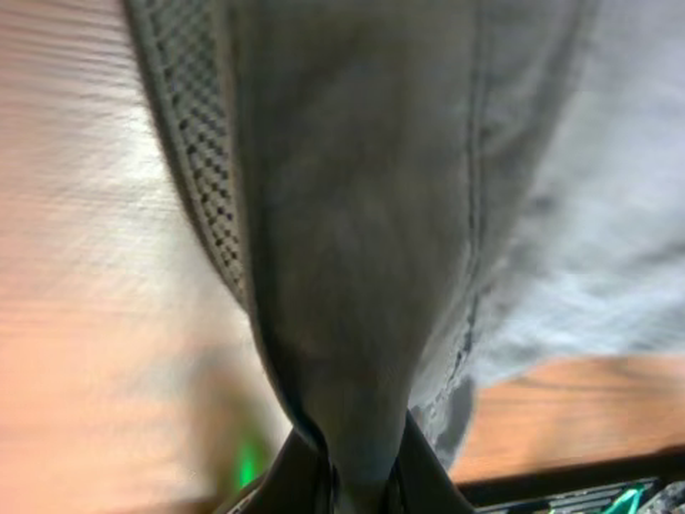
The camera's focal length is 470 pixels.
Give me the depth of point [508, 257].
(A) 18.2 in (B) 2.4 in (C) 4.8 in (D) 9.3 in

D

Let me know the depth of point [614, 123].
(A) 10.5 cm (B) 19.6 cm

B

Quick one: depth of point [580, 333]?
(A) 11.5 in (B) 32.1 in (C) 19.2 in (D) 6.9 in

A

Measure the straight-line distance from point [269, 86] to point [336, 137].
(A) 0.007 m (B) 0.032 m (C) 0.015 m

B

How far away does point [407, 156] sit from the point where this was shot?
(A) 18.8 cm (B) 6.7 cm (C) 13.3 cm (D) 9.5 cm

A

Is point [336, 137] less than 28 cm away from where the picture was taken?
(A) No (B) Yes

B

